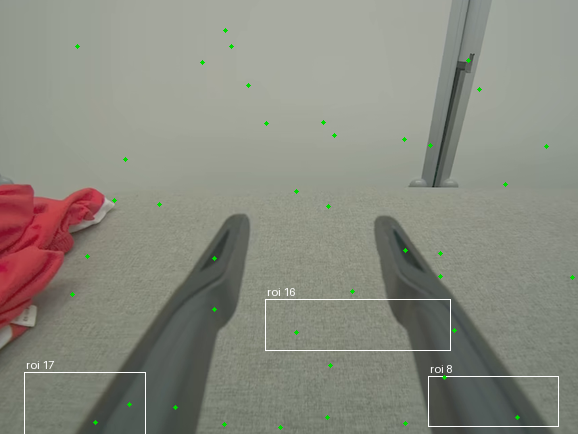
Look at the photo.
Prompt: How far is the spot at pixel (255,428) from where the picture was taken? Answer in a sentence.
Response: Seen from the camera, the spot at pixel (255,428) lies at a depth of 18.4 cm.

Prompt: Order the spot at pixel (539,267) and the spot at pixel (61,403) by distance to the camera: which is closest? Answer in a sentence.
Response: Depth-wise, of the spot at pixel (539,267) and the spot at pixel (61,403), the nearer is the spot at pixel (61,403).

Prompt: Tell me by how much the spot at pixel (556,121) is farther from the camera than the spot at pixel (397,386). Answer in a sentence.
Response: Along the optical axis, the spot at pixel (556,121) is offset behind the spot at pixel (397,386) by 42.4 cm.

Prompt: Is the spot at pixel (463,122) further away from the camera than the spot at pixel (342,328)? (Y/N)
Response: Y

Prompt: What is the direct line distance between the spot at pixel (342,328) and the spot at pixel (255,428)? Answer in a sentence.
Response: The spot at pixel (342,328) and the spot at pixel (255,428) sit about 8.1 cm from each other.

